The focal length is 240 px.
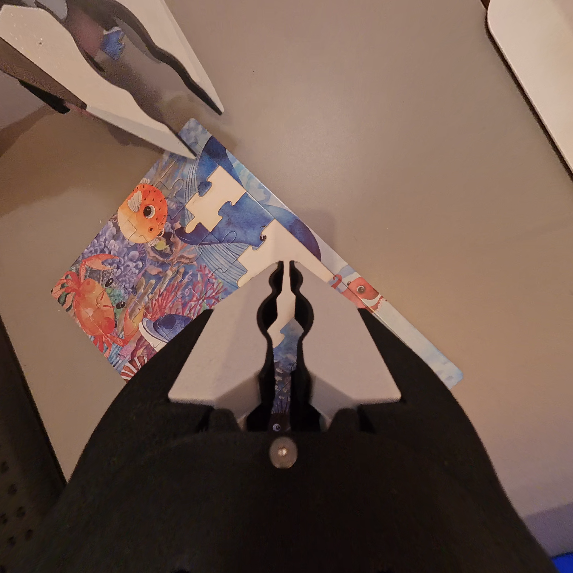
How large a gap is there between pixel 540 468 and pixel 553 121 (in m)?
0.236

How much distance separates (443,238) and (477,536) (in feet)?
0.584

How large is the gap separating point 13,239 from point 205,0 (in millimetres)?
290

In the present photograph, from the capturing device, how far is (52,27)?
0.408 feet

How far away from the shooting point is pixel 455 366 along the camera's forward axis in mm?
175

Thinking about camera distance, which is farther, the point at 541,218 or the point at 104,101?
the point at 541,218

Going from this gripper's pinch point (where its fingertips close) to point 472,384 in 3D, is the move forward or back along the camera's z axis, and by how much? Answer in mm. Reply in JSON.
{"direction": "forward", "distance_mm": 21}

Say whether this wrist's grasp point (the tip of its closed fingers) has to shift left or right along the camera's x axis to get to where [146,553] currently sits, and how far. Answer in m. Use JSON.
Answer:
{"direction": "left", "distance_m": 0.022}

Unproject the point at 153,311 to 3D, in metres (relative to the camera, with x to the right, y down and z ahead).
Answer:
(-0.120, 0.023, 0.217)

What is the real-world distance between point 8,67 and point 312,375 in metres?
0.210

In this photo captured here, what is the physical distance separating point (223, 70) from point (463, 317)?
0.278m

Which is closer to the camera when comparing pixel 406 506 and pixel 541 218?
pixel 406 506

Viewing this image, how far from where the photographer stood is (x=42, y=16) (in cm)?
12.2

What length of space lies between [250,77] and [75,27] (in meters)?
0.116

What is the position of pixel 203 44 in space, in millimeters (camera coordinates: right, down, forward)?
(-72, -210, 209)

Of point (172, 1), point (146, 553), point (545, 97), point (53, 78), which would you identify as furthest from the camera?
point (172, 1)

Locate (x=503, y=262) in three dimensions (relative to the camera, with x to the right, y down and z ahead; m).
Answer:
(0.153, -0.017, 0.170)

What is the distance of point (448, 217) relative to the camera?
0.577 ft

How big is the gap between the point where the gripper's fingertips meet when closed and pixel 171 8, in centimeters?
26.1

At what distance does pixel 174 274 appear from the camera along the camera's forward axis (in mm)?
214

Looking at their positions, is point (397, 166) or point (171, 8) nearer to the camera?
point (397, 166)

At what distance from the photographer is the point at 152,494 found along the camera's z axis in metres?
0.043

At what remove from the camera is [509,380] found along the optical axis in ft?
0.555

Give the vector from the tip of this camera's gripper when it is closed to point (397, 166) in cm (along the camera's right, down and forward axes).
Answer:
(8.4, -7.6, 3.0)

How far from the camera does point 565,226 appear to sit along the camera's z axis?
16.3cm

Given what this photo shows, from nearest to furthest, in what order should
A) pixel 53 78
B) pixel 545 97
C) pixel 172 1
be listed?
pixel 53 78
pixel 545 97
pixel 172 1

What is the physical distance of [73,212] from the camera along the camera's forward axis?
9.14 inches
